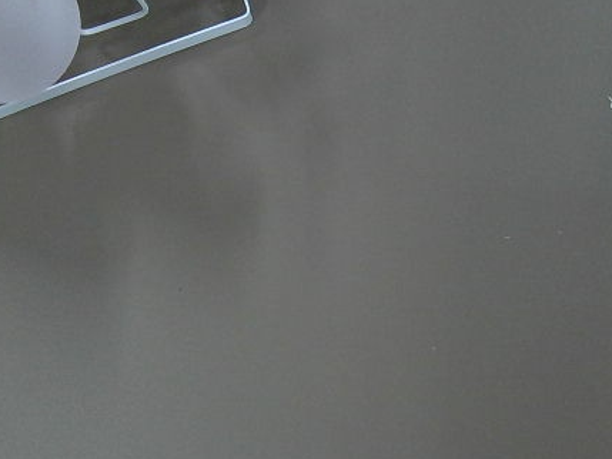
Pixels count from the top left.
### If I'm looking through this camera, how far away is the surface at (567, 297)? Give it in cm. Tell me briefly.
Close to 39.5 cm.

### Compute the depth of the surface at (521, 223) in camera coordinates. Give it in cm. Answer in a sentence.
It's roughly 39.9 cm from the lens.

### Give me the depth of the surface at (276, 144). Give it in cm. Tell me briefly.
40.5 cm or so.

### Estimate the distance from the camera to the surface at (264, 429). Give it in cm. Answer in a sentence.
Its depth is about 39.6 cm.

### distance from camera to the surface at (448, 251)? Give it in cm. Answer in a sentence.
The camera is 39.9 cm from the surface at (448, 251).

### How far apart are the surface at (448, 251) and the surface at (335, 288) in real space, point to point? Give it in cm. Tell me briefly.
Looks like 7.2 cm.

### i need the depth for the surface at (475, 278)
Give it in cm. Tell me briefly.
Estimated at 39.8 cm.

